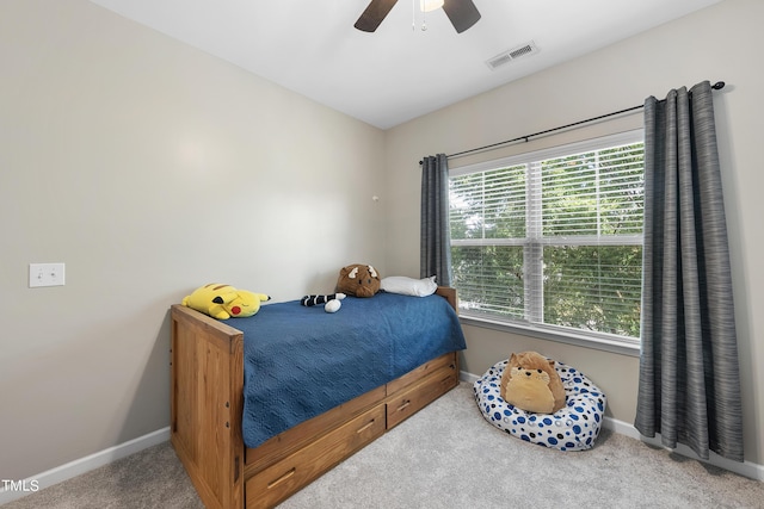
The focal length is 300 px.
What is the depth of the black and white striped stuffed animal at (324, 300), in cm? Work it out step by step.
Endpoints: (300, 301), (345, 297)
True size ≈ 33.6 cm
Apparent size = √((345 - 300)² + (301 - 297)²) = 45 px
Depth = focal length · true size / apparent size = 300 · 33.6 / 45 = 224.0 cm
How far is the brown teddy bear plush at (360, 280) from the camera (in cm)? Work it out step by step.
Endpoints: (337, 281), (380, 281)
True size ≈ 37.1 cm
Apparent size = 380 - 337 = 43 px
Depth = focal length · true size / apparent size = 300 · 37.1 / 43 = 258.8 cm
